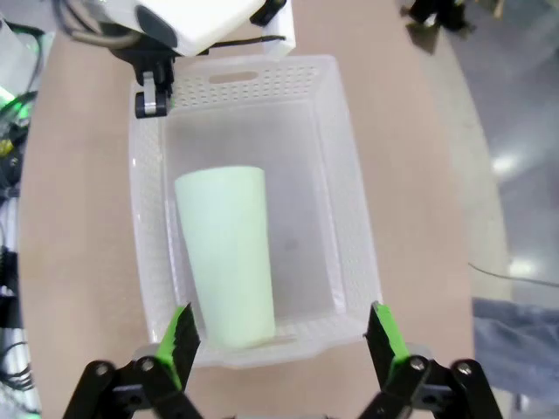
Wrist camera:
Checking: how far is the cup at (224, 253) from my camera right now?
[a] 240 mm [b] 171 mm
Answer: a
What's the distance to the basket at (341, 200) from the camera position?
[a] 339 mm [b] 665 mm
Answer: a
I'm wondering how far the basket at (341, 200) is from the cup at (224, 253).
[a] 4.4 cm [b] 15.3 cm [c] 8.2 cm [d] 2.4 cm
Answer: b
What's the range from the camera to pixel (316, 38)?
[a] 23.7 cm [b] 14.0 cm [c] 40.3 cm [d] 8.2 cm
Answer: c
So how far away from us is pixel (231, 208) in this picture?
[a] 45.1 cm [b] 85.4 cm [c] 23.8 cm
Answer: c
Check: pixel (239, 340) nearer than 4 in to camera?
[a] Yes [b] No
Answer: b
